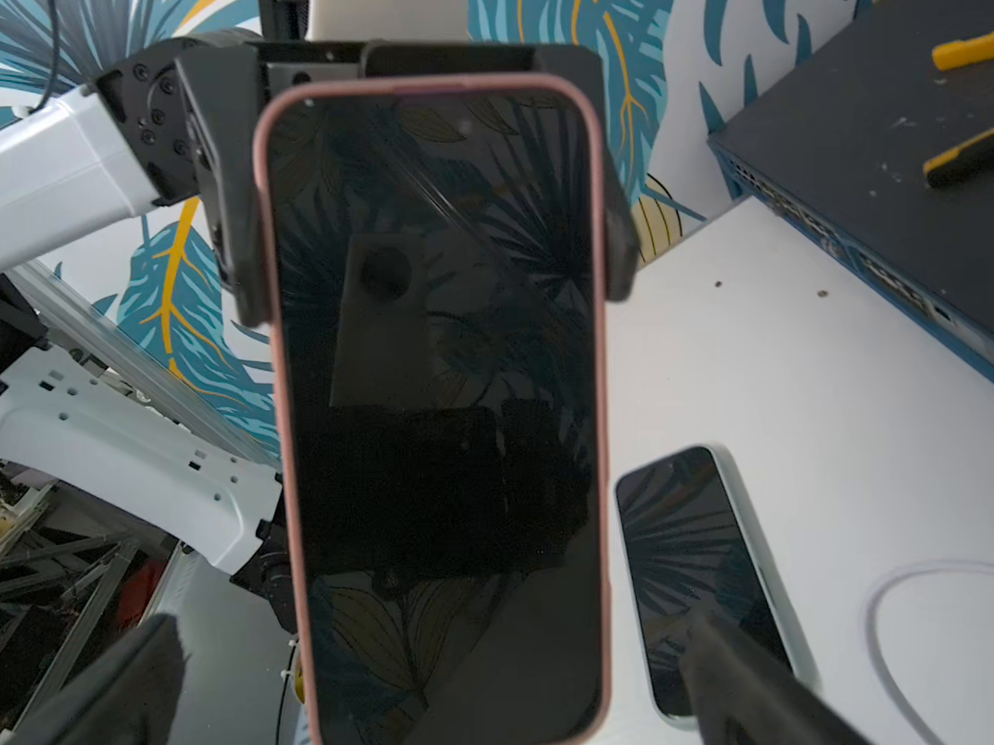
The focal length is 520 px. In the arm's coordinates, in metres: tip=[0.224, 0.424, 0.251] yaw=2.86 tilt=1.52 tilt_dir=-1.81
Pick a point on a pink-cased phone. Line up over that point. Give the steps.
Pink-cased phone: at (467, 84)
Spot straight below the gripper: below the picture
Gap right in the picture: about 0.054 m
Gap up in the picture: about 0.062 m
Picture right, in the arm's axes = (cos(yaw), sin(yaw)) = (cos(2.86), sin(2.86)) = (-0.961, 0.278)
Picture up, in the arm's axes = (-sin(yaw), cos(yaw)) = (-0.278, -0.961)
Move = gap right * picture right + gap up * picture up = 0.054 * (-0.961, 0.278) + 0.062 * (-0.278, -0.961) = (-0.069, -0.045) m
Goal = tip + move = (0.224, 0.424) + (-0.069, -0.045) = (0.155, 0.379) m
Distance to move = sqrt((-0.069)^2 + (-0.045)^2) = 0.082 m
Lined up before the move (within 0.02 m)? 0.082 >= 0.02, so no
